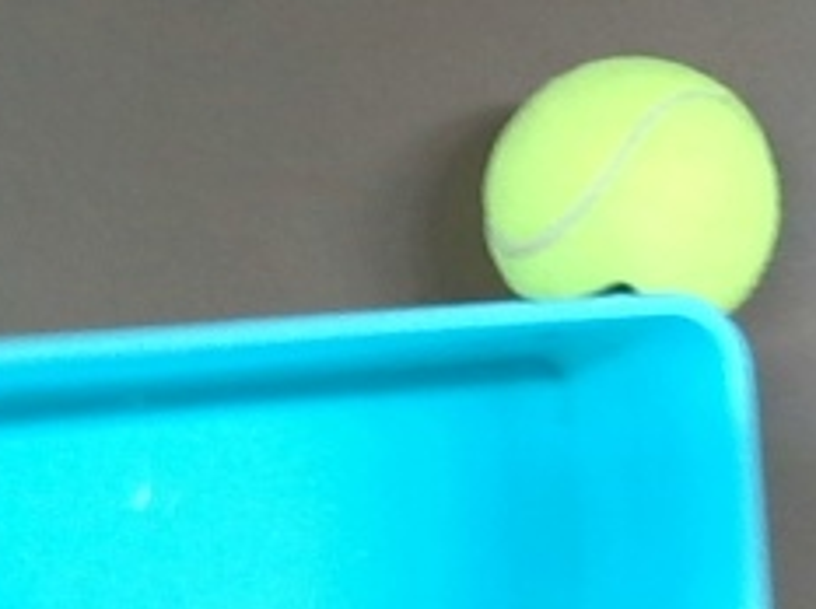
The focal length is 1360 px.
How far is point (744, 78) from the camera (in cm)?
35.4
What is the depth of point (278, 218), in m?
0.330
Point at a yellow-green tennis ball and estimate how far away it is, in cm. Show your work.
Position in the image: (628, 176)
Edges: (489, 169), (779, 190)
Span in the image = sqrt((779 - 489)^2 + (190 - 169)^2) = 291 px
Physical span: about 6.6 cm
Distance = focal length * physical span / span in the image = 1360 * 6.6 / 291 = 30.8 cm
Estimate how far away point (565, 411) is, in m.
0.341
